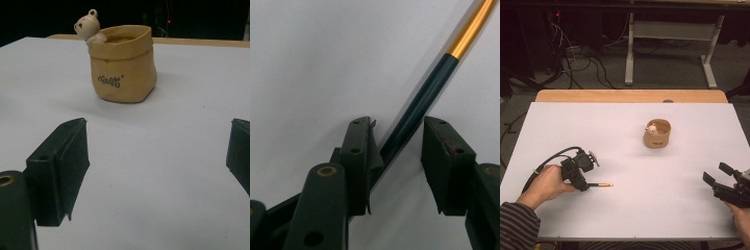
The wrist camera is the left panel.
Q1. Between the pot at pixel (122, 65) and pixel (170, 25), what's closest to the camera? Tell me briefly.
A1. The pot at pixel (122, 65), it seems.

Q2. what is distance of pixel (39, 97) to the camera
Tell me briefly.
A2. 13.6 in, roughly.

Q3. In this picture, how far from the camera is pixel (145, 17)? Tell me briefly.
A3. 65.3 in from the camera.

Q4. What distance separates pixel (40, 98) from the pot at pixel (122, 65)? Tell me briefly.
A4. Around 6.0 in.

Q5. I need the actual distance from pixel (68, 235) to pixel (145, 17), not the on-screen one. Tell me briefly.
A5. 68.7 in or so.

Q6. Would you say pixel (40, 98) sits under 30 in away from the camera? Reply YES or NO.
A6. YES.

